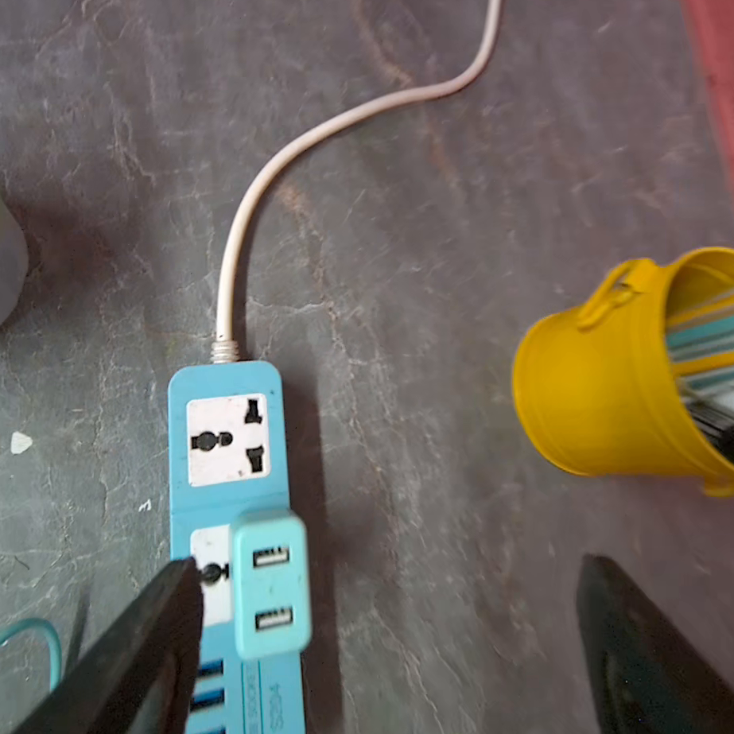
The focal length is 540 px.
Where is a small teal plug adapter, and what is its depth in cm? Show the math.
Pixel: (269, 540)
Edge pixels: (232, 586), (309, 582)
Span in the image = √((309 − 232)² + (586 − 582)²) = 77 px
Real span ≈ 2.5 cm
Distance from the camera = focal length × real span / span in the image = 540 × 2.5 / 77 = 17.5 cm
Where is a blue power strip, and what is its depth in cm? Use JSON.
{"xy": [221, 401], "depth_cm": 23.6}
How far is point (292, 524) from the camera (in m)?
0.19
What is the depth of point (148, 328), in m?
0.26
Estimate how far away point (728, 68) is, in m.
0.46
